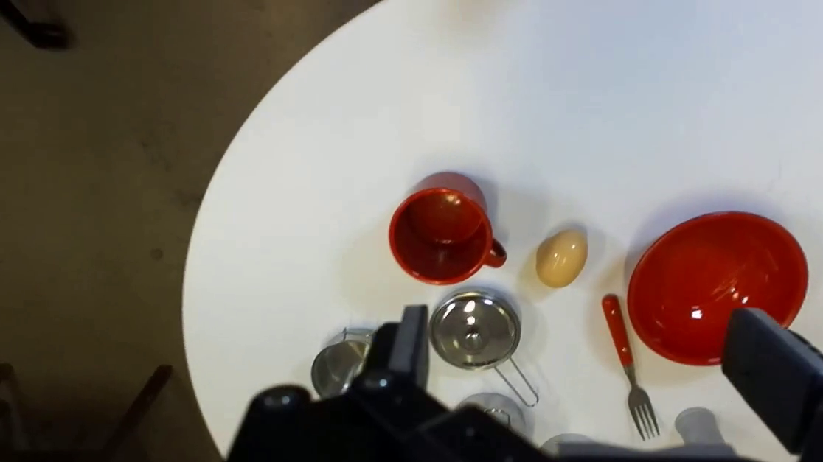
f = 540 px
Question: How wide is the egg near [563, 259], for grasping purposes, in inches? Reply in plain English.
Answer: Width-wise, the egg near [563, 259] comes in at 2.1 in.

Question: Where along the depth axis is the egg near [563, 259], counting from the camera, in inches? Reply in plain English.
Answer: Along the camera's viewing axis, the egg near [563, 259] is 20.7 in out.

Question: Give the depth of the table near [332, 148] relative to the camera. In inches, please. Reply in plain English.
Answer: The table near [332, 148] sits 21.1 in from the camera.

